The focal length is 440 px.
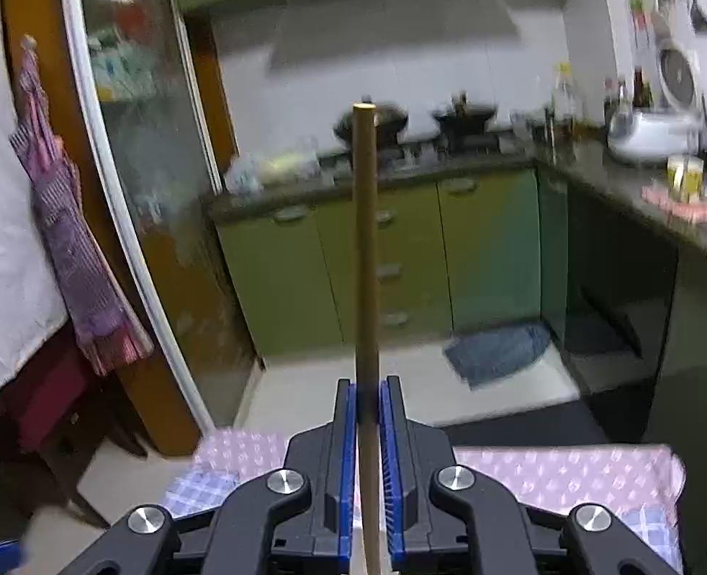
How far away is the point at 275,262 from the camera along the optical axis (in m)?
1.796

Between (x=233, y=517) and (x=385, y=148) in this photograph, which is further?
(x=385, y=148)

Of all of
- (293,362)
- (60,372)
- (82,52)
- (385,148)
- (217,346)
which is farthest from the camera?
(293,362)

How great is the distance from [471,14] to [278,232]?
1407 millimetres

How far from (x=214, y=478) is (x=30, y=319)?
0.912m

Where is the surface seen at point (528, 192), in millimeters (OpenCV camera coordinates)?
(688, -374, 1630)

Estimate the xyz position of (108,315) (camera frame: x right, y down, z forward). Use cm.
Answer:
(-73.4, 8.5, 118.3)

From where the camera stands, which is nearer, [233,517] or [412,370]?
[233,517]

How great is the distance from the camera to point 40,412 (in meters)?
1.131

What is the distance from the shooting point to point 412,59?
191.4 cm

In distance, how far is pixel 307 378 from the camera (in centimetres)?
195.9

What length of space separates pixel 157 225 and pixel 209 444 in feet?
3.112

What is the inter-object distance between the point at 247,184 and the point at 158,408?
1010mm

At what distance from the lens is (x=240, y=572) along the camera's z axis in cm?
5.8

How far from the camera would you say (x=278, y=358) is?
80.22 inches

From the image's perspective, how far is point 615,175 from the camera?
115.2cm

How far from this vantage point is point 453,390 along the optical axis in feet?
5.578

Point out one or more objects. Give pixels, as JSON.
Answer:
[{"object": "chopstick", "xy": [366, 245]}]
